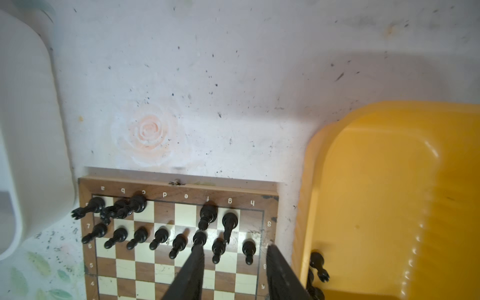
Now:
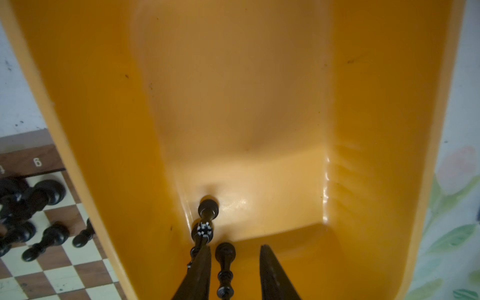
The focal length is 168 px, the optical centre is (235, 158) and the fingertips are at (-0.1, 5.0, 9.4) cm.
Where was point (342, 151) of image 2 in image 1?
[428, 250]
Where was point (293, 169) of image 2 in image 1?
[385, 250]
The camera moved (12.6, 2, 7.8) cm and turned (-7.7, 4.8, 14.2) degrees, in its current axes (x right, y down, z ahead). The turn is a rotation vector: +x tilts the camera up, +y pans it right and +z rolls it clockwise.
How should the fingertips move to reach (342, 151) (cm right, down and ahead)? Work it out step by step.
Match in image 1: (428, 250)
Lens distortion: small
Without the rotation = (428, 250) rotated by (7.7, -4.8, -14.2) degrees = (403, 175)
Shift in x = 403 - 342 = 61 px
Pixels from centre = 403 - 235 = 168 px
Depth = (focal length * move right - pixels from centre * move ahead) / shift = (168 * 12.6 - 168 * 7.8) / 61 = (2116.8 - 1310.4) / 61 = 806.4 / 61 = 13.2 cm
Right of the camera = (x - centre x) * depth / focal length = (342 - 235) * 13.2 / 168 = 8.4 cm
Down from the camera = (y - centre y) * depth / focal length = (151 - 158) * 13.2 / 168 = -0.5 cm
From the fingertips = (right, down, depth) - fingertips = (8.4, -0.5, 13.2) - (-0.1, 5.0, 9.4) = (8.5, -5.5, 3.8) cm
Would closing now pinch that exact spot? no
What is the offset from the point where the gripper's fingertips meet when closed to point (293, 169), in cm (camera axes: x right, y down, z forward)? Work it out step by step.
Match in image 1: (385, 250)
Lens distortion: small
Without the rotation = (385, 250) rotated by (7.7, -4.8, -14.2) degrees = (369, 185)
Shift in x = 369 - 293 = 76 px
Pixels from centre = 369 - 235 = 134 px
Depth = (focal length * move right - pixels from centre * move ahead) / shift = (168 * 12.6 - 134 * 7.8) / 76 = (2116.8 - 1045.2) / 76 = 1071.6 / 76 = 14.1 cm
Right of the camera = (x - centre x) * depth / focal length = (293 - 235) * 14.1 / 168 = 4.9 cm
Down from the camera = (y - centre y) * depth / focal length = (169 - 158) * 14.1 / 168 = 0.9 cm
From the fingertips = (right, down, depth) - fingertips = (4.9, 0.9, 14.1) - (-0.1, 5.0, 9.4) = (5.0, -4.1, 4.7) cm
Would closing now pinch that exact spot? no
